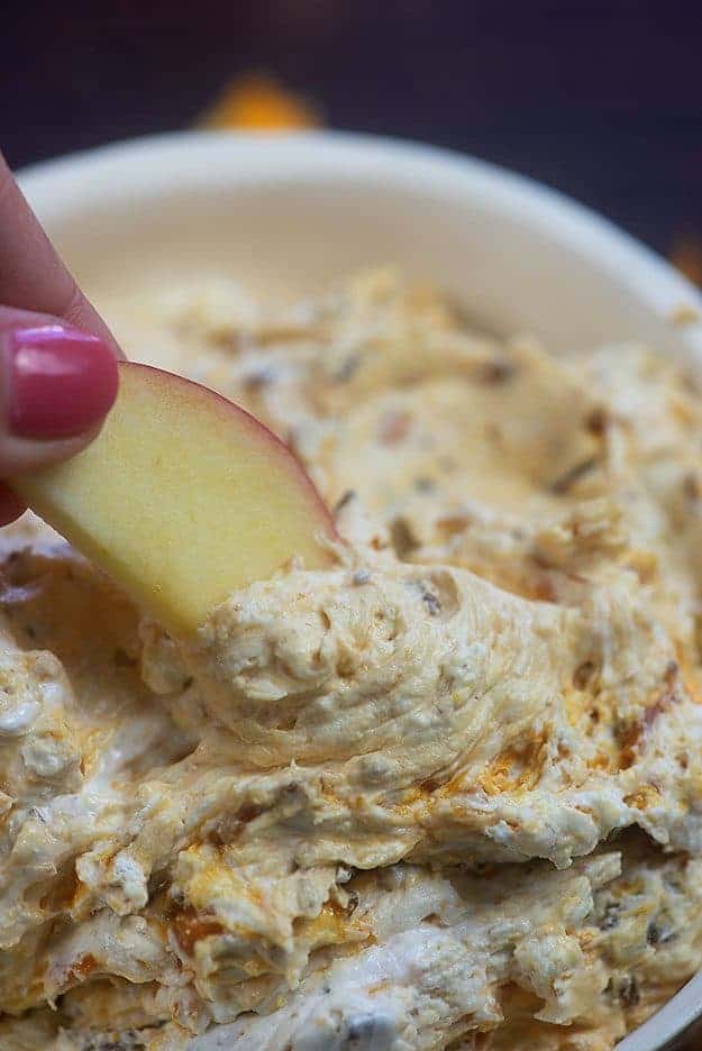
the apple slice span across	0.026m
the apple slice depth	0.203m
